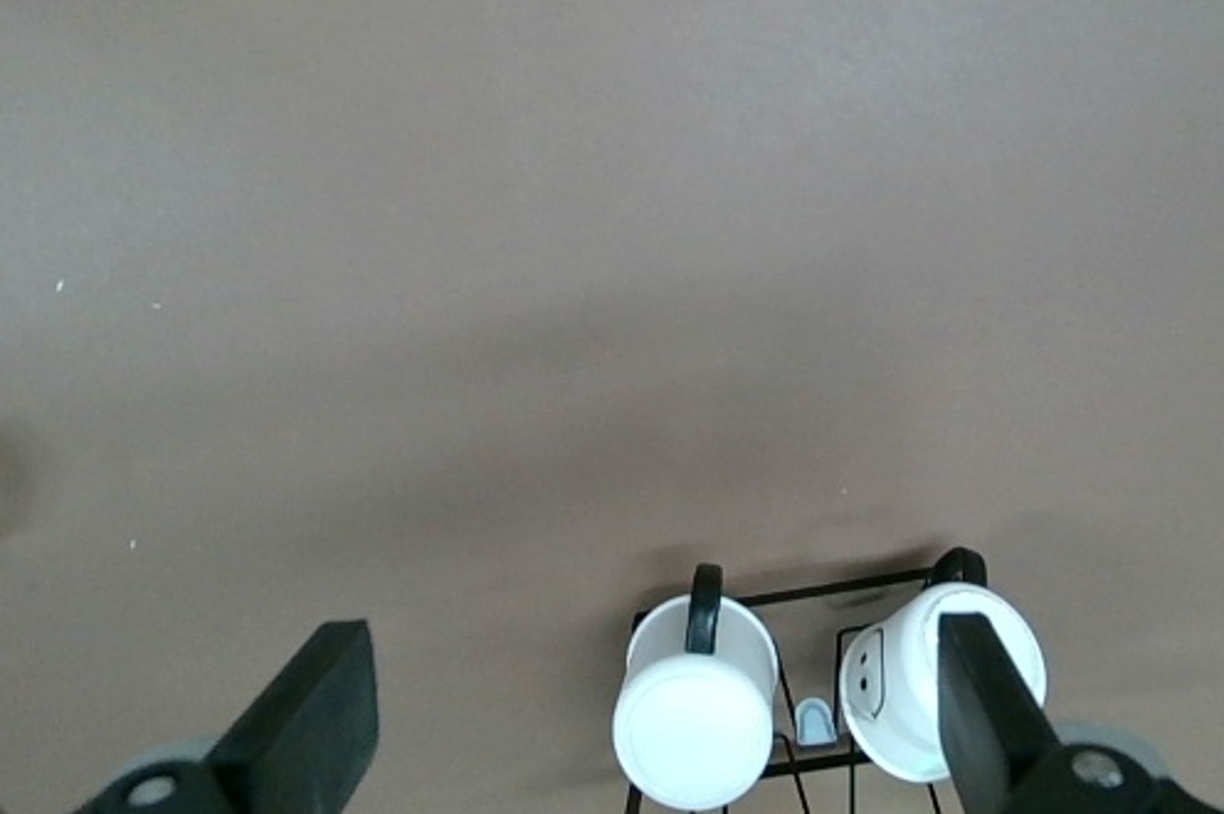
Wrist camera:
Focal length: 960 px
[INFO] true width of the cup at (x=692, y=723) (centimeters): 8.0
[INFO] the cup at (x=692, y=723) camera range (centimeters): 51.6
